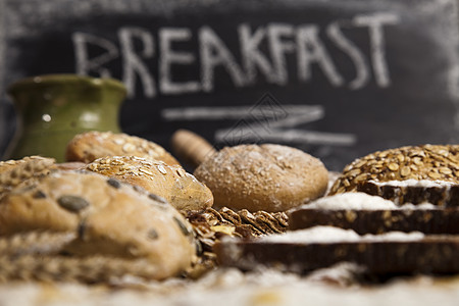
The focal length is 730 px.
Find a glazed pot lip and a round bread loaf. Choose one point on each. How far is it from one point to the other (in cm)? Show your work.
Glazed pot lip: pixel (64, 81), depth ≈ 71.3 cm
Round bread loaf: pixel (262, 177), depth ≈ 61.3 cm
Offset in the image plane ≈ 21.0 cm
Depth offset = 71.3 - 61.3 = 10.0 cm
Total distance = √(offset in the image plane² + depth offset²) = √(21.0² + 10.0²) = 23.3 cm
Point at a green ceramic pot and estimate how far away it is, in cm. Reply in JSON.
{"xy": [61, 111], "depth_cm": 71.8}
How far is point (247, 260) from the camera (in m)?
0.44
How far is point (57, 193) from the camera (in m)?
0.45
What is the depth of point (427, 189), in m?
0.50
